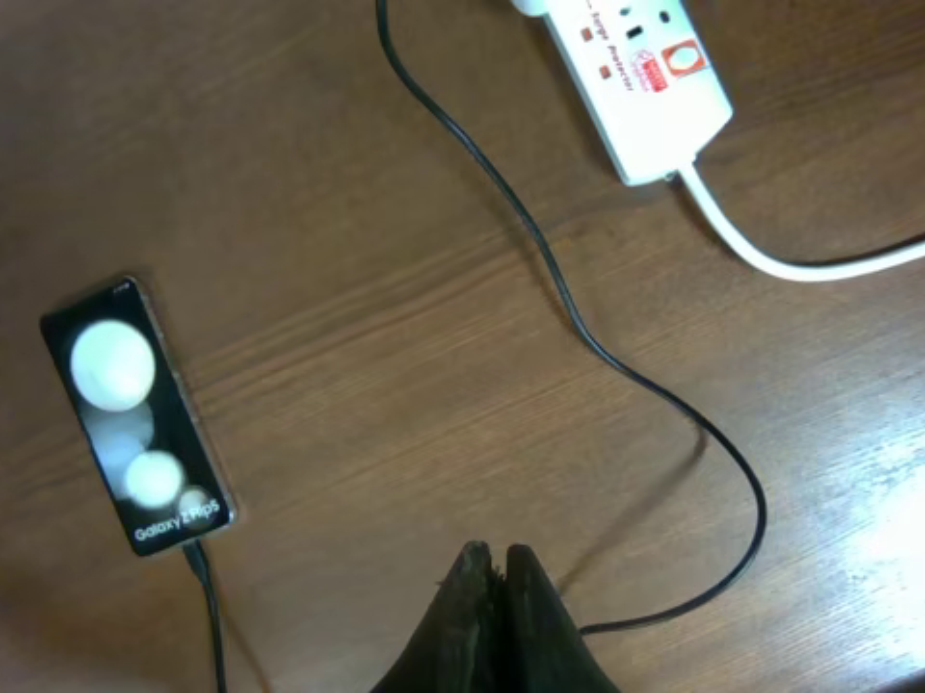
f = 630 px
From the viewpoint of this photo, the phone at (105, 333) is 38.5 cm away.
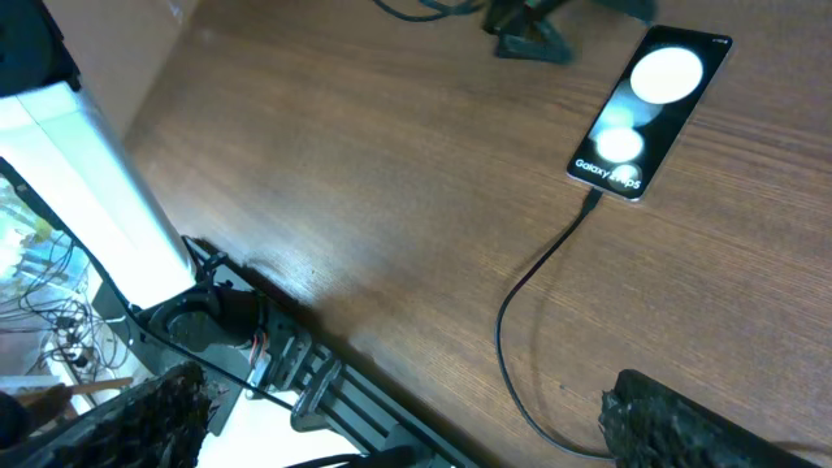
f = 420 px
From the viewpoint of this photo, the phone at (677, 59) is 38.3 cm away.
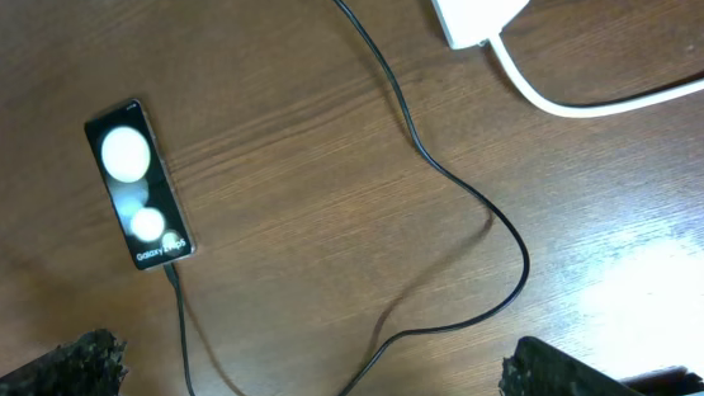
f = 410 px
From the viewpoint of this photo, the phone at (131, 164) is 42.1 cm away.
